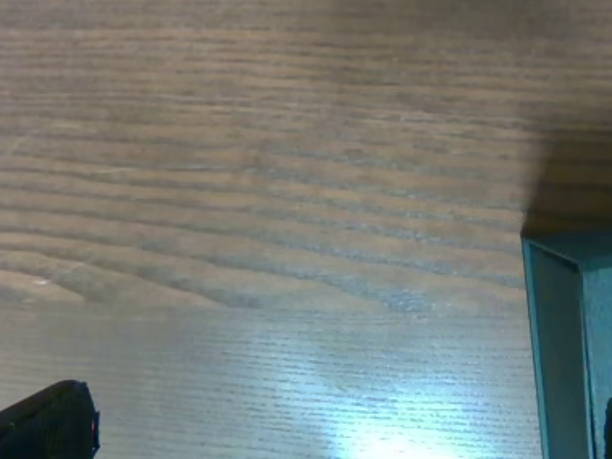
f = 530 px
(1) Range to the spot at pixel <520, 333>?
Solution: 25.2 centimeters, roughly.
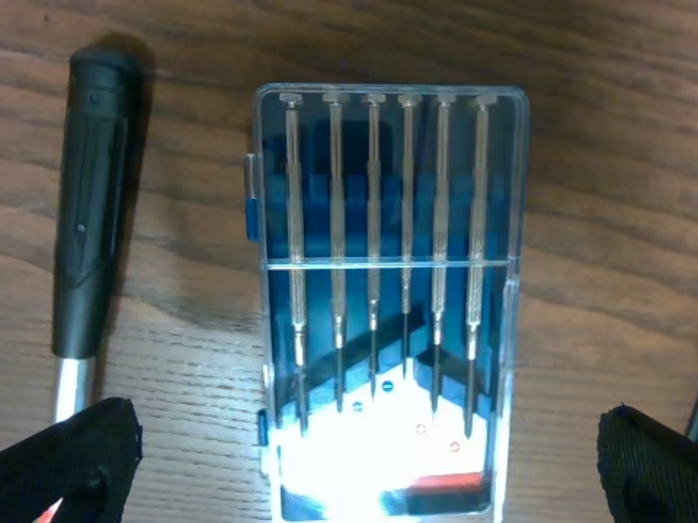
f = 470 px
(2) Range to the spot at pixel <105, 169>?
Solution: 12.5 centimeters, roughly.
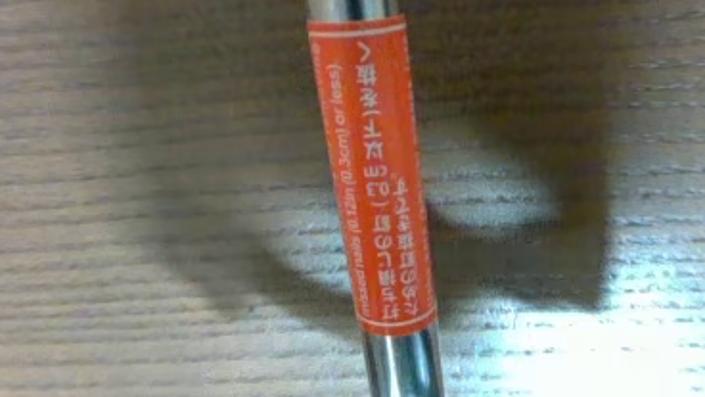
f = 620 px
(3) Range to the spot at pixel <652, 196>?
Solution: 9.6 centimeters, roughly.
